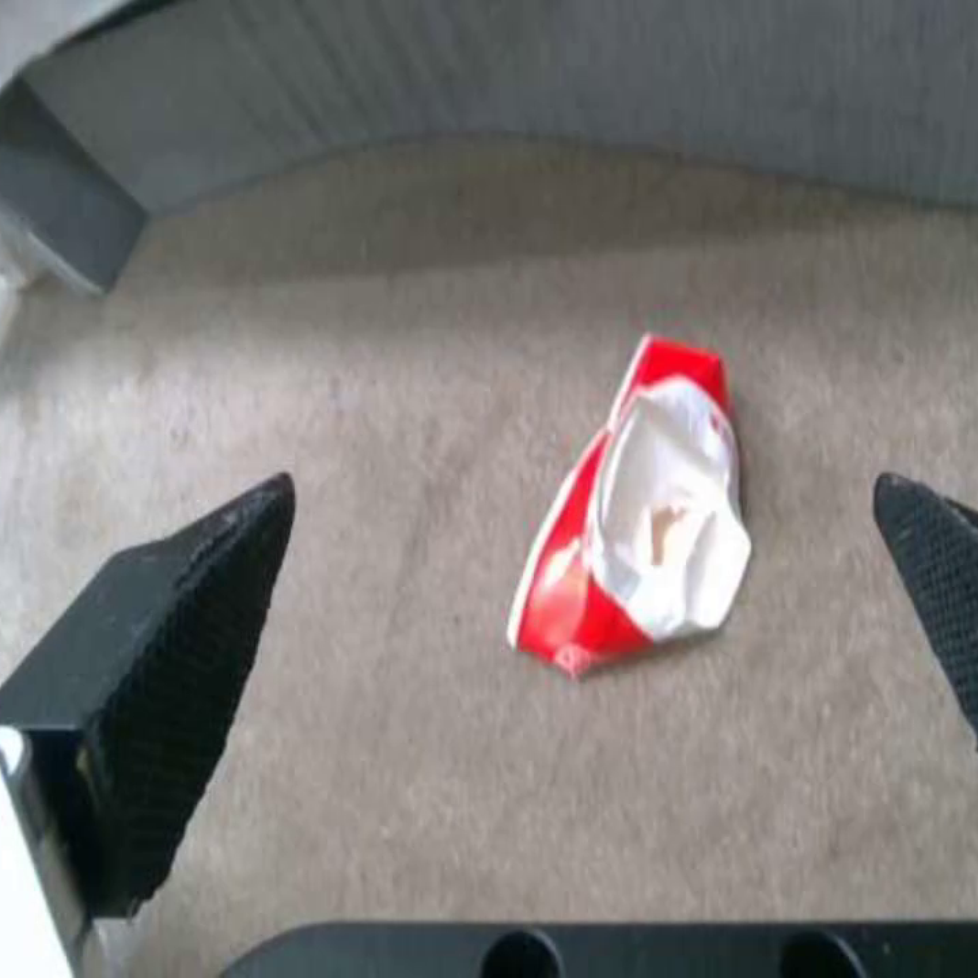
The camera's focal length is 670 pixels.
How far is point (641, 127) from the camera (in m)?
0.464
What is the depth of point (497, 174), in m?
0.557
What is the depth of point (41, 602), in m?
0.608
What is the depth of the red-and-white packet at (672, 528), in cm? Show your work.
Physical size ≈ 10.7 cm
Edge pixels: (567, 476), (746, 566)
Size in the image = √((746 - 567)² + (566 - 476)²) = 200 px
Distance = focal length · physical size / size in the image = 670 · 10.7 / 200 = 35.8 cm
